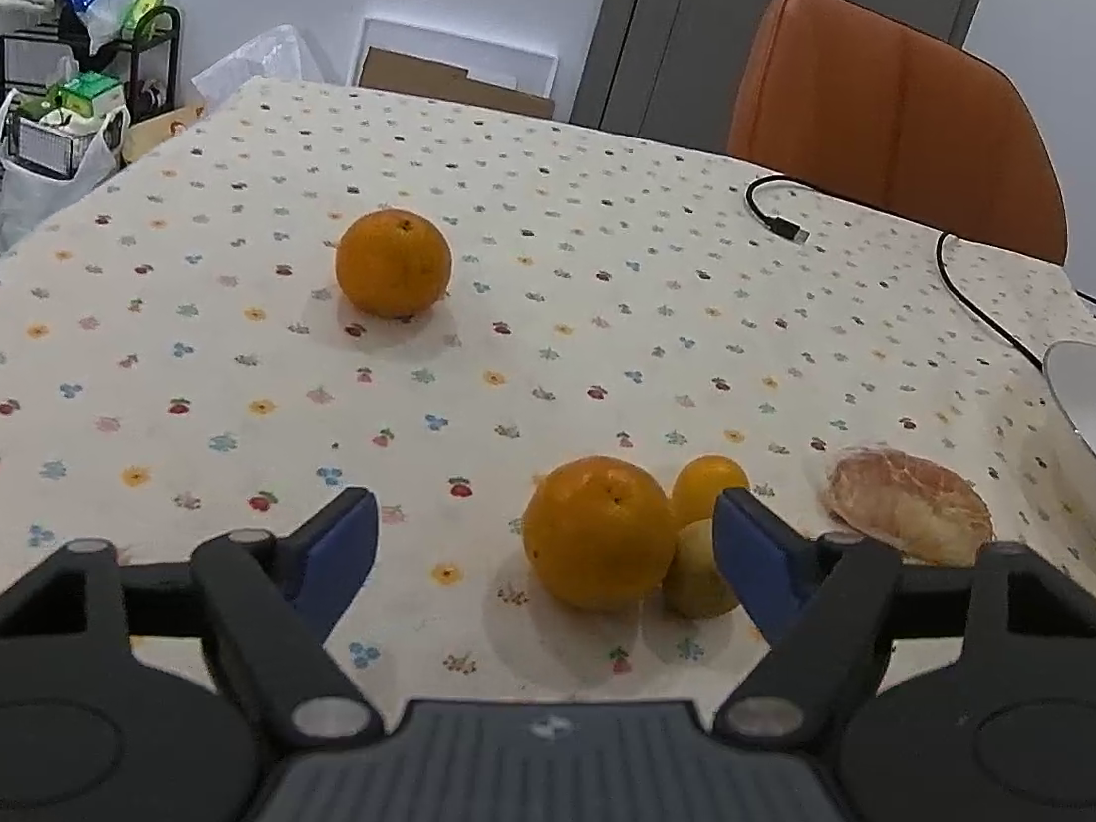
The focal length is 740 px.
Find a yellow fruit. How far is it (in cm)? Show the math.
Location: (598, 521)
Edges: (526, 555), (671, 514)
Apparent size = √((671 − 526)² + (555 − 514)²) = 151 px
Real size ≈ 3.7 cm
Distance = focal length × real size / apparent size = 740 × 3.7 / 151 = 18.1 cm
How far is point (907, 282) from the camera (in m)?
0.440
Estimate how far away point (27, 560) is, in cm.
14.2
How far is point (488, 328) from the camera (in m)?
0.282
